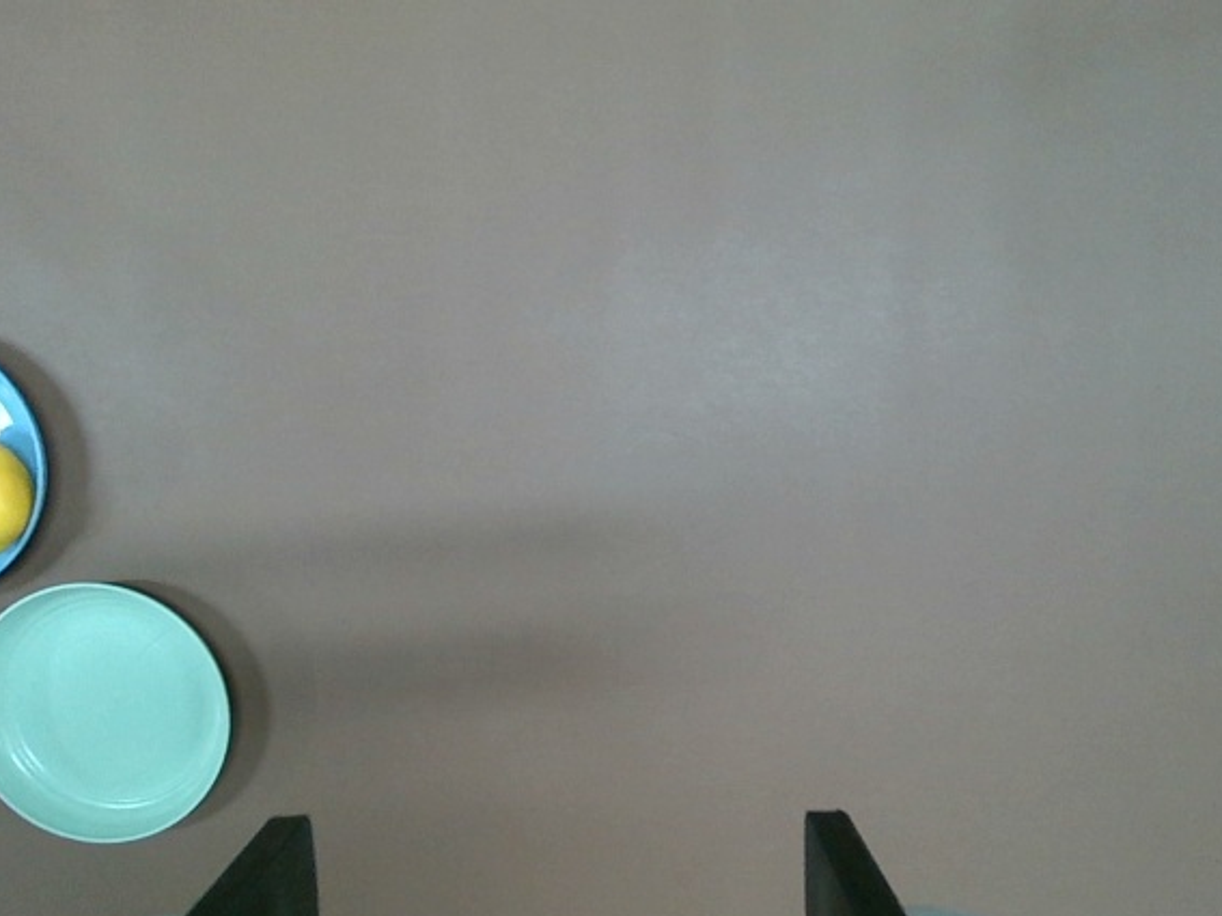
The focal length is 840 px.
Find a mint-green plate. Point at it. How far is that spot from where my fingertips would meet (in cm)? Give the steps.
Where the fingertips would meet: pixel (562, 824), depth ≈ 16.4 cm
Mint-green plate: pixel (91, 690), depth ≈ 62.2 cm
Ahead = object depth − fingertip depth = 62.2 − 16.4 = 45.8 cm
Right of the fingertips ≈ -38.5 cm
Down from the fingertips ≈ 6.8 cm
Distance = √(ahead² + right² + down²) = √(45.8² + (-38.5)² + 6.8²) = 60.2 cm
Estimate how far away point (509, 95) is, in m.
0.57
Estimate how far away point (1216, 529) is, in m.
0.59
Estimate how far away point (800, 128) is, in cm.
57.0
